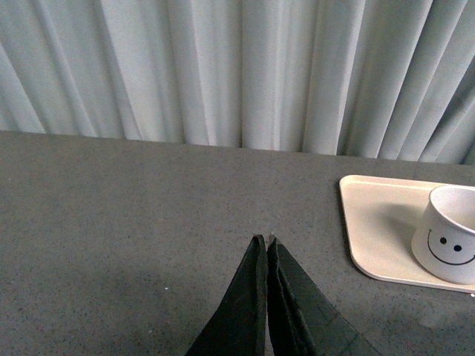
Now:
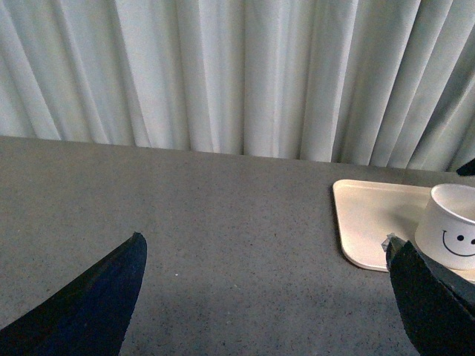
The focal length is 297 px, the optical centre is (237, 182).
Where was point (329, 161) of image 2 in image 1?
[334, 153]
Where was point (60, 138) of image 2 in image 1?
[44, 130]
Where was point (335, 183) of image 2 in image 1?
[341, 179]
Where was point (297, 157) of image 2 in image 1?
[300, 149]
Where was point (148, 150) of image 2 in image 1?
[138, 143]
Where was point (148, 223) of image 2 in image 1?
[136, 227]
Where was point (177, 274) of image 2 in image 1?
[166, 287]
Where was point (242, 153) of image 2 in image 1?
[240, 145]
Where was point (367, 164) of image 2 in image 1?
[375, 156]
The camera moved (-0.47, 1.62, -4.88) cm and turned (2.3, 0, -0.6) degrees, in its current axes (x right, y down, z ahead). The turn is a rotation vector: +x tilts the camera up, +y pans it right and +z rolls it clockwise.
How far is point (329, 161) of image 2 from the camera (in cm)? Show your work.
In image 1: (334, 153)
Lens distortion: small
Without the rotation = (334, 153) rotated by (-2.3, 0, 0.6) degrees = (334, 166)
Disparity in x = 334 − 329 = 5 px, too small to triangulate
Estimated depth ≈ 68.4 cm
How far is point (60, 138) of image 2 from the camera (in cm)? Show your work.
In image 1: (44, 130)
Lens distortion: small
Without the rotation = (44, 130) rotated by (-2.3, 0, 0.6) degrees = (46, 140)
Disparity in x = 46 − 60 = -14 px
Pixels from centre = 46 − 237 = -191 px
Depth = (focal length × move right − pixels from centre × move ahead) ÷ disparity = (297 × (-0.47) − (-191) × (-4.88)) ÷ (-14) = (-139.59 − 932.08) ÷ (-14) = -1071.67 ÷ (-14) = 76.5 cm
